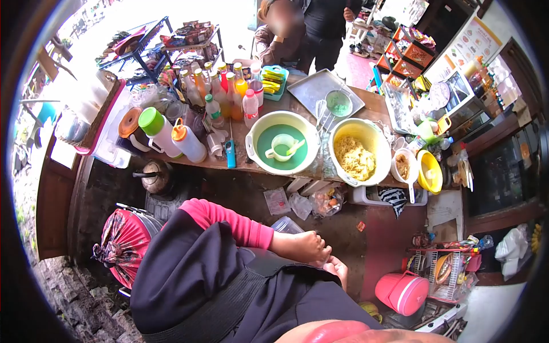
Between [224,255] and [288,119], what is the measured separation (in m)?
0.612

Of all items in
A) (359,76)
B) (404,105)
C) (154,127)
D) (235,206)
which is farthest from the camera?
(359,76)

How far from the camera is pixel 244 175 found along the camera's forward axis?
1372mm

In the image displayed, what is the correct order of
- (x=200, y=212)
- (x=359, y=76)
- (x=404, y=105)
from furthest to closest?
1. (x=359, y=76)
2. (x=404, y=105)
3. (x=200, y=212)

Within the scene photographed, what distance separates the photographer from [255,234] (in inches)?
12.70

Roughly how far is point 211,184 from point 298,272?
122.8cm

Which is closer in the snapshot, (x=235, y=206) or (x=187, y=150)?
(x=187, y=150)

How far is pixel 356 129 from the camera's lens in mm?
802

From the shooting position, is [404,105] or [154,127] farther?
[404,105]

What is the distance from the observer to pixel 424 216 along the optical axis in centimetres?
149.5

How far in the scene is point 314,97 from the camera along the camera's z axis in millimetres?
850

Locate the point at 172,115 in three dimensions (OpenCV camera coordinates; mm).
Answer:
(-474, -219, 637)

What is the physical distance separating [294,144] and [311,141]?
0.100 metres

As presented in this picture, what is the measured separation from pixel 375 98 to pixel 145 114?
1163 millimetres

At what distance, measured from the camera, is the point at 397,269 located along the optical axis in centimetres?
123.1

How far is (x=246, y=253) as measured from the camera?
246 millimetres

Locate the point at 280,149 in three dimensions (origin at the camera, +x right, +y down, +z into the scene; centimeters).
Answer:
(-0.7, -6.5, 70.5)

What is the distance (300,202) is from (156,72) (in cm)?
129.7

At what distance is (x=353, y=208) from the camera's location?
4.616 ft

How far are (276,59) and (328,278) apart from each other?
984 millimetres

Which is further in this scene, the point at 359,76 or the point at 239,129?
the point at 359,76

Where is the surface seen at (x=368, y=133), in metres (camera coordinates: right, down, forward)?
(0.416, -0.158, 0.767)

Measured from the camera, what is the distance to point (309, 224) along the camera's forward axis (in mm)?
1376
